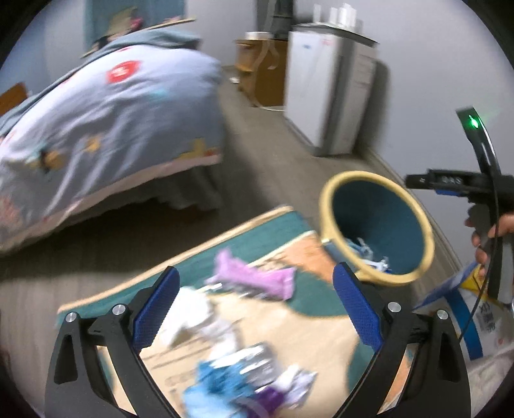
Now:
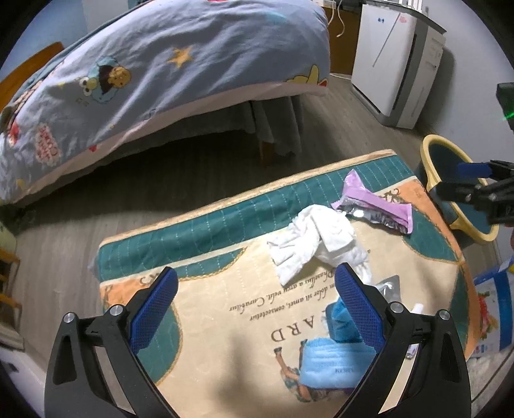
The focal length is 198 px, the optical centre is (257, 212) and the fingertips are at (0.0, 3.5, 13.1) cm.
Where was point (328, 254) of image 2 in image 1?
[190, 329]
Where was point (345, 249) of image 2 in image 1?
[202, 325]
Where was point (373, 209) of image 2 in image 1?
[240, 284]
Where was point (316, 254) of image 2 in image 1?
[183, 327]
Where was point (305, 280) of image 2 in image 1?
[186, 343]
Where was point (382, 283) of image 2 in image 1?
[249, 349]
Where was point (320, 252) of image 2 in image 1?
[184, 327]
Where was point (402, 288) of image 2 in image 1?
[275, 351]
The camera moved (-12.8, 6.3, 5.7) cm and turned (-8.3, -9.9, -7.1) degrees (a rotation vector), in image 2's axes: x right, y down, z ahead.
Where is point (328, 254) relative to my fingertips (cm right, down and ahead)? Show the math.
In image 1: (190, 329)
Lens distortion: too large to triangulate
Depth by eye ~ 17.9 cm
Right of the camera ~ 6.9 cm
Down from the camera ~ 4.1 cm
From the fingertips = (right, down, depth) - fingertips = (6.9, 4.1, 17.9) - (0.0, 3.5, 13.1) = (6.9, 0.6, 4.8) cm
Between the fingers? no
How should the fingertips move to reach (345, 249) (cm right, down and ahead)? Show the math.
In image 1: (202, 325)
Lens distortion: too large to triangulate
Depth by eye ~ 17.7 cm
Right of the camera ~ 8.6 cm
Down from the camera ~ 3.7 cm
From the fingertips = (right, down, depth) - fingertips = (8.6, 3.7, 17.7) - (0.0, 3.5, 13.1) = (8.6, 0.2, 4.6) cm
Between the fingers? no
